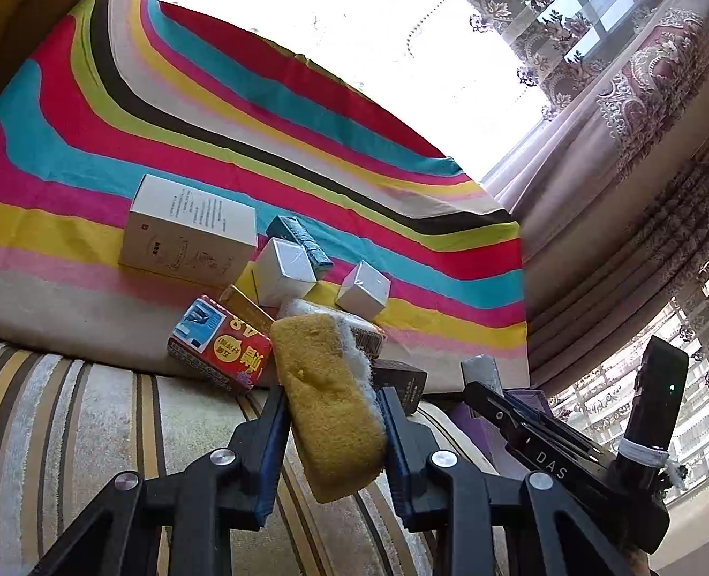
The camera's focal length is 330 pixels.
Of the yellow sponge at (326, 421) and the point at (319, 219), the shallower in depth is the yellow sponge at (326, 421).
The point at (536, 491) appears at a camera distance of 0.06 m.
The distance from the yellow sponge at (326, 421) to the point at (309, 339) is 0.03 m.
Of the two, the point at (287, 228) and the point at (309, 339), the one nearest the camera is the point at (309, 339).
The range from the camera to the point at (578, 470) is 0.11 m.
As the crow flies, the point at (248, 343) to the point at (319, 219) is 0.25 m.
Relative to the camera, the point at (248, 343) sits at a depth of 0.19 m.
